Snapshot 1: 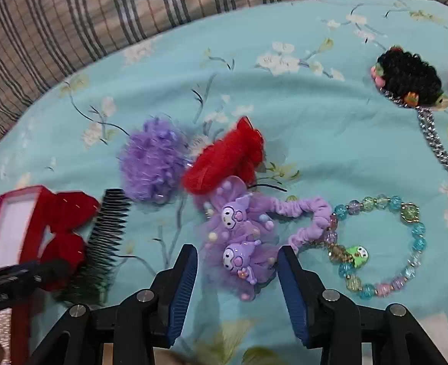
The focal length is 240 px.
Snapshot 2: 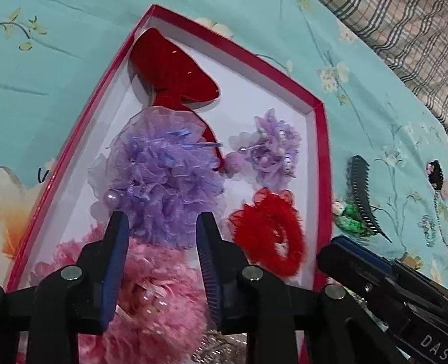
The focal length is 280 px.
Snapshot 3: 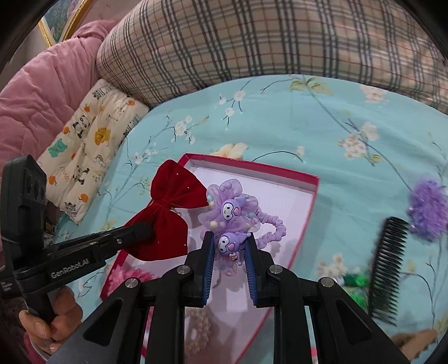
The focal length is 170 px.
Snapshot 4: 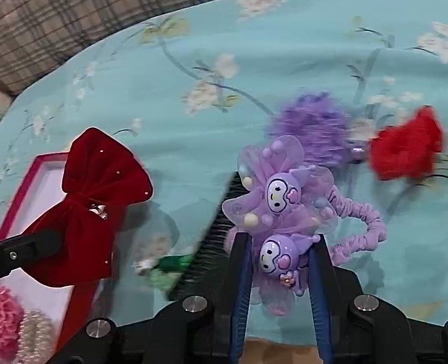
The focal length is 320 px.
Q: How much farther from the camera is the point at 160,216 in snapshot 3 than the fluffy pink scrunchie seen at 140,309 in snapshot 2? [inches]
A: 2.0
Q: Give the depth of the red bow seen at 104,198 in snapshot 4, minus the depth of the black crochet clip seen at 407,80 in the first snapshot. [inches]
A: 3.9
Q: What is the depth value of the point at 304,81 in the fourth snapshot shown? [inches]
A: 11.0
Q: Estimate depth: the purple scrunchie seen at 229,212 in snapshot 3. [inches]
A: 4.7
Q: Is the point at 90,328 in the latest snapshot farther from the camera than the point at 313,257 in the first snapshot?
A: No.
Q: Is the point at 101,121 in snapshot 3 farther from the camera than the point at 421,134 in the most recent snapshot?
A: Yes.
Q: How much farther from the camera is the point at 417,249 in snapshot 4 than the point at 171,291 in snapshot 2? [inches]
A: 1.1
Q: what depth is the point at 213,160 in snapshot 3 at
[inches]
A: 10.1
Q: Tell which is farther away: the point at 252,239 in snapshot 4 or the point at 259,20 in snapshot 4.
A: point at 259,20 in snapshot 4
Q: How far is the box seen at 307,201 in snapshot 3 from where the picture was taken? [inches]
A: 7.5
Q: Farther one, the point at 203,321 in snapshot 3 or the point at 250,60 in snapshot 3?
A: point at 250,60 in snapshot 3
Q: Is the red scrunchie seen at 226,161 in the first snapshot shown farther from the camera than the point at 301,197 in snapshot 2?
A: No.
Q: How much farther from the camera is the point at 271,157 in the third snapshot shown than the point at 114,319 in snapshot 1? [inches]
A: 7.0
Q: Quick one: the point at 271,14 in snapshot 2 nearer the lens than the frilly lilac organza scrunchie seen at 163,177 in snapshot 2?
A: No.
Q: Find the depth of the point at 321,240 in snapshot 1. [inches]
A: 4.9
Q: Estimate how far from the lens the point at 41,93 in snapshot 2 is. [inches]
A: 6.2
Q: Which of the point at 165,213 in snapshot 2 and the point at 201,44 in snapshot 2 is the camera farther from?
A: point at 201,44 in snapshot 2
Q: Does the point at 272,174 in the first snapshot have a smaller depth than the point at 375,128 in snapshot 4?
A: Yes.
